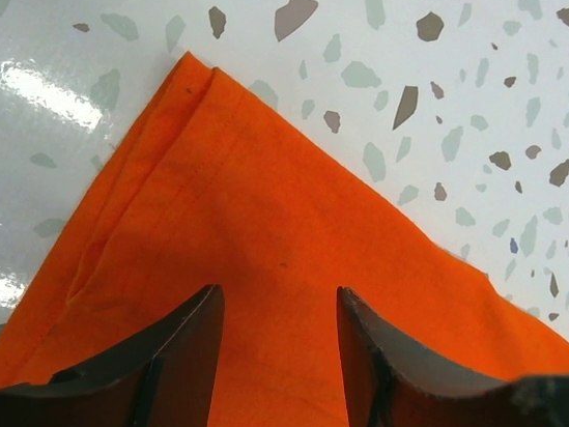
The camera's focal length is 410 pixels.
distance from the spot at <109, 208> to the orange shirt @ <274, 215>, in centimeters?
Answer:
6.9
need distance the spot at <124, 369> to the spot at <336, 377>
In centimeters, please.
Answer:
15.1
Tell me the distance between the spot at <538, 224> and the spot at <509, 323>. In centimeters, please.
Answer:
7.0
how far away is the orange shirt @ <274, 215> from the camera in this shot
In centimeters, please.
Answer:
18.6
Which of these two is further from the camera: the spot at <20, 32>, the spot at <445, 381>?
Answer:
spot at <20, 32>
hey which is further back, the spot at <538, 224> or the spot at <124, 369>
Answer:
spot at <538, 224>
